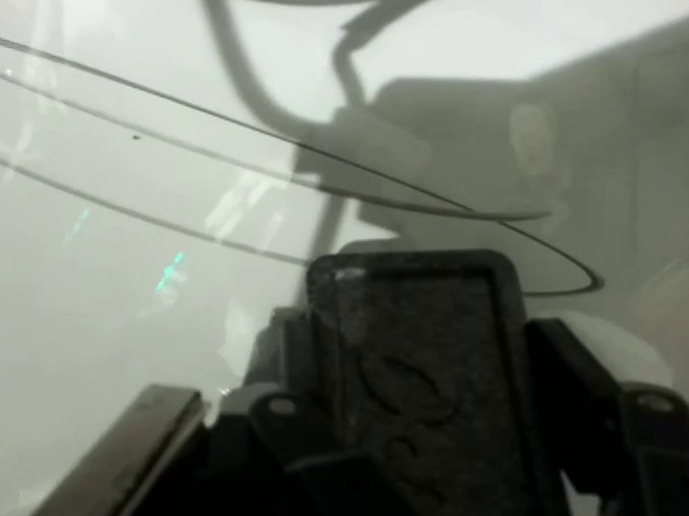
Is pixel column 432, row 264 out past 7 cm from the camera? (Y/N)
Y.
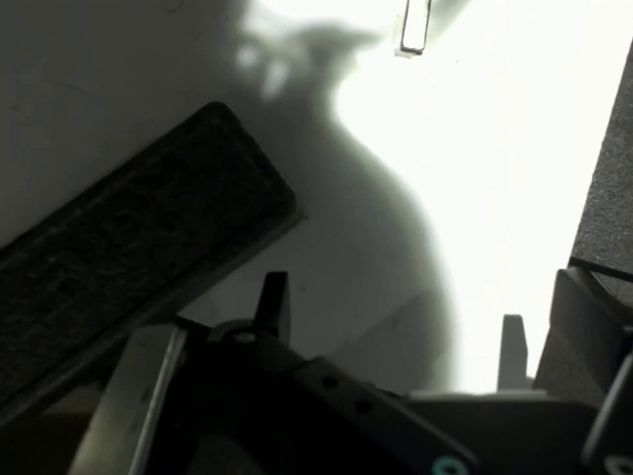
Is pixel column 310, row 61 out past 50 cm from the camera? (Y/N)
N.
